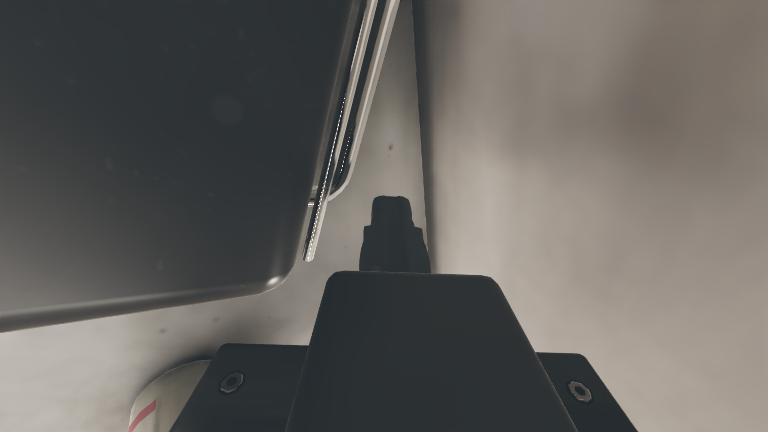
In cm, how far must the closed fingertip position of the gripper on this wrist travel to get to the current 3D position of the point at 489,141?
9.8

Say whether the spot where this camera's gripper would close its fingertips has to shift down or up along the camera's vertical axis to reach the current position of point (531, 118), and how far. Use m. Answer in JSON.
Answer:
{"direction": "up", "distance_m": 0.056}

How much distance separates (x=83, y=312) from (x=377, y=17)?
16.7cm

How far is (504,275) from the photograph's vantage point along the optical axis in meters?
0.25

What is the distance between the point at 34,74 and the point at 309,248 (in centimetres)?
10.1

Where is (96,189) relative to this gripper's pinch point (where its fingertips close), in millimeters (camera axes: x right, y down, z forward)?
(-85, -3, -90)

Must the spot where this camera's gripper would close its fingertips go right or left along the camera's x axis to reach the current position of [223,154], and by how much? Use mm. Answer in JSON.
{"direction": "left", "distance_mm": 57}

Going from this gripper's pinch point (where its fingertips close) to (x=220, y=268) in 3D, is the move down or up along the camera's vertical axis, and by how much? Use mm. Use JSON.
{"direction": "down", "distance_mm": 25}

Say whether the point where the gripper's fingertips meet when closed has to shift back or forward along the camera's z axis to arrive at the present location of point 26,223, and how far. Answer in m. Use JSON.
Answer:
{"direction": "back", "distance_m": 0.095}

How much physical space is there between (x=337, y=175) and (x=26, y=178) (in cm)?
11.4

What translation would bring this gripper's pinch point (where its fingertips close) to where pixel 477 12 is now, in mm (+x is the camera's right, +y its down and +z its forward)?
(55, -124, 6)

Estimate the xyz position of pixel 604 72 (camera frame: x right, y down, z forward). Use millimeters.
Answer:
(106, -69, 134)

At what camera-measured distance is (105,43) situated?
0.218 feet

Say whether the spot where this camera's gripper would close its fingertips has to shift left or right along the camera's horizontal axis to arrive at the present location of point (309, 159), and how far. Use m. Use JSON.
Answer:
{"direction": "left", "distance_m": 0.034}

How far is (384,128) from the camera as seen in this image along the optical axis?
0.23 m

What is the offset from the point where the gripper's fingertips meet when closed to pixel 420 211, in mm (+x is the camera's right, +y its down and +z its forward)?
(34, 0, 123)

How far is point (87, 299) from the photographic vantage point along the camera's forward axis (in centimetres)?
9.0

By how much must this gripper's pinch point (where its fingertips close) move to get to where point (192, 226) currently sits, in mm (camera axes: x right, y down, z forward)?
(-71, 8, -72)

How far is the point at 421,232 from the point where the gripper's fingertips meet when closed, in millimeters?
45

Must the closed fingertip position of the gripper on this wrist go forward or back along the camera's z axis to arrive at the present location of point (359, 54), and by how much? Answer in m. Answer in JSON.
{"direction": "back", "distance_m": 0.061}
